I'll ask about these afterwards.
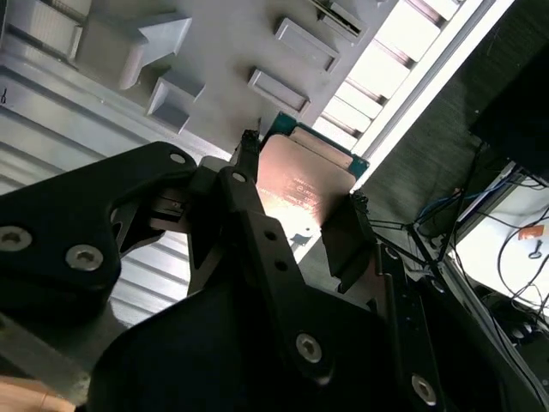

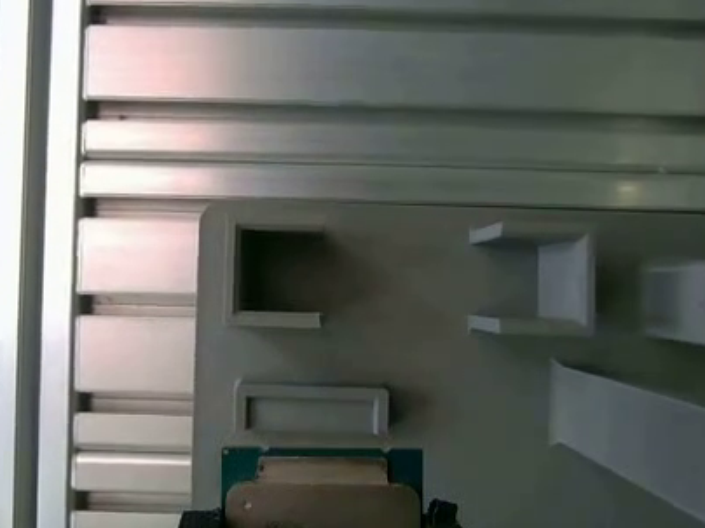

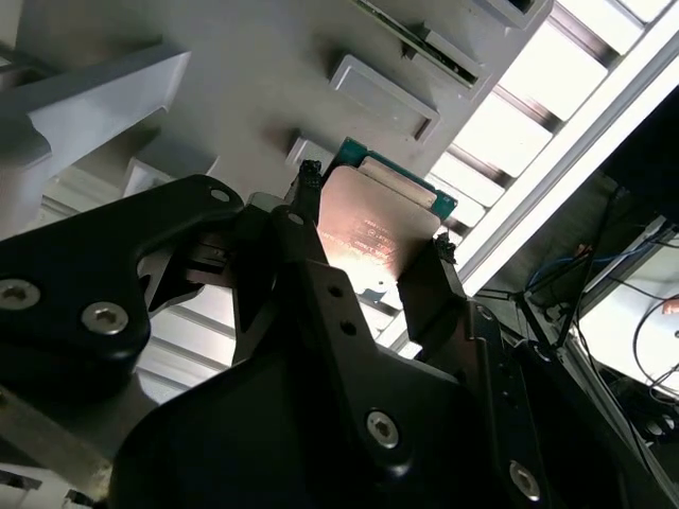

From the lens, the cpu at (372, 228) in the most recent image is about 5.7 inches away.
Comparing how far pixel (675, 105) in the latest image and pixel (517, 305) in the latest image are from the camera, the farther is pixel (517, 305) in the latest image.
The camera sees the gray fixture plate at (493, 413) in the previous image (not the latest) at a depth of 11.0 inches.
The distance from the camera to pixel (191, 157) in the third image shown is 9.0 inches.
